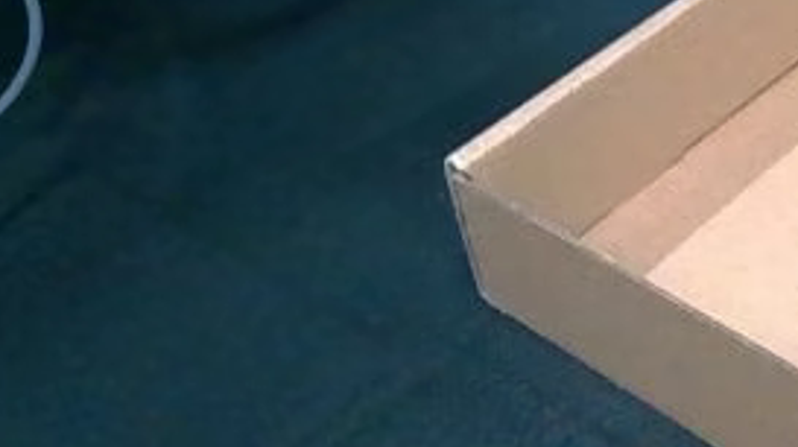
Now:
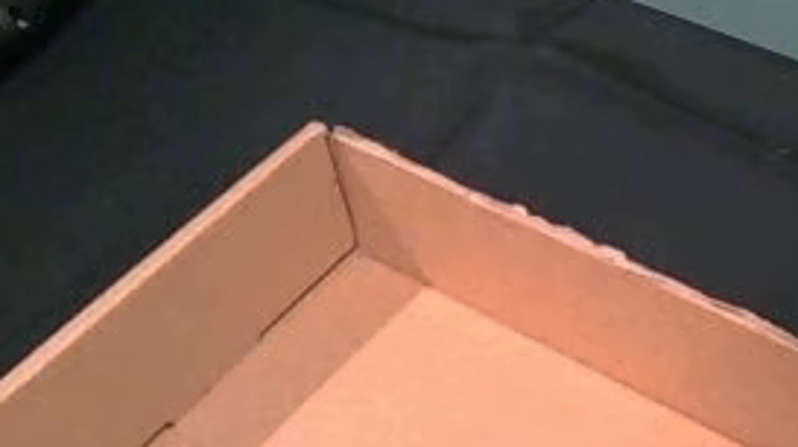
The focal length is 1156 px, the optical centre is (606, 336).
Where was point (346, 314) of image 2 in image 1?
out of view
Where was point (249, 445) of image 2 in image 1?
out of view
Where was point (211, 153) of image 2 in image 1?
out of view
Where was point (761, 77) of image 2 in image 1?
out of view
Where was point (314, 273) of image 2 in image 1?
out of view
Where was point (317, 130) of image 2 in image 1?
out of view
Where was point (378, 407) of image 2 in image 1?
out of view
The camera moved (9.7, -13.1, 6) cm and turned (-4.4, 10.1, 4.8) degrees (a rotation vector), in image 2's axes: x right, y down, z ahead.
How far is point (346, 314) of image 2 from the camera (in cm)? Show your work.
In image 1: out of view, so can't triangulate
Depth by eye ≈ 28.2 cm
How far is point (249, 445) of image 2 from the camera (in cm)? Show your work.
In image 1: out of view, so can't triangulate
Depth by eye ≈ 25.9 cm
